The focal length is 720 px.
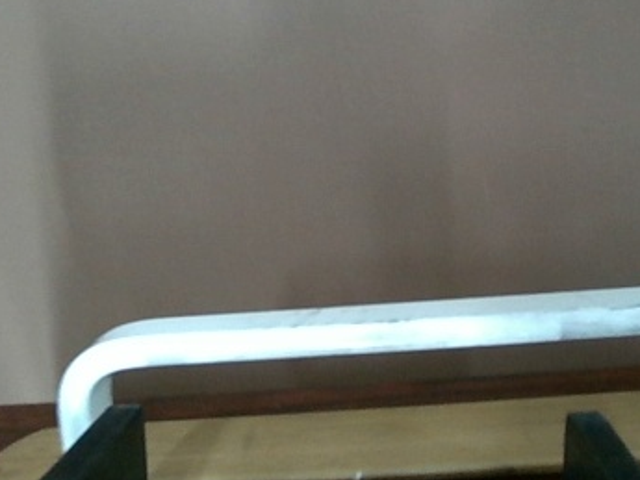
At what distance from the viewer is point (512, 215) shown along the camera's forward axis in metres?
0.299

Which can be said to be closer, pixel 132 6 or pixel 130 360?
pixel 130 360

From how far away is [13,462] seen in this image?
208 mm

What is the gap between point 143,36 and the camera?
0.292 meters

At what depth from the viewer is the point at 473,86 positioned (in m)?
0.283

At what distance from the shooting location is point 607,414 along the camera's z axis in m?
0.184

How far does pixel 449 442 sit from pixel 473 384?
0.118ft

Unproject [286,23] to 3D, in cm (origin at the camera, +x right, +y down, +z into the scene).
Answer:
(-1.3, -8.7, 28.4)

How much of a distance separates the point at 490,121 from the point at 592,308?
5.11 inches

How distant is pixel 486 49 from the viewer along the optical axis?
278 mm

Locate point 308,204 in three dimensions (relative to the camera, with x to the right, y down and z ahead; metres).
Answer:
(-0.004, -0.015, 0.308)

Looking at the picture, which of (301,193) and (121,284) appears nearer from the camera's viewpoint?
(301,193)

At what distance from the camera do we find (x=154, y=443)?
7.84 inches

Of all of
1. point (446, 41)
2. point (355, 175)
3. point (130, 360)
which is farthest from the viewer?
point (355, 175)

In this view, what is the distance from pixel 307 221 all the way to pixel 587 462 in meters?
0.193

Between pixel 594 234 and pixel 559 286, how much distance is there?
0.028 metres

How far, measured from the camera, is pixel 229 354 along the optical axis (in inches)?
7.27

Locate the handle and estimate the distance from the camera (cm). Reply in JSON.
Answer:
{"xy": [414, 332], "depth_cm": 17.7}
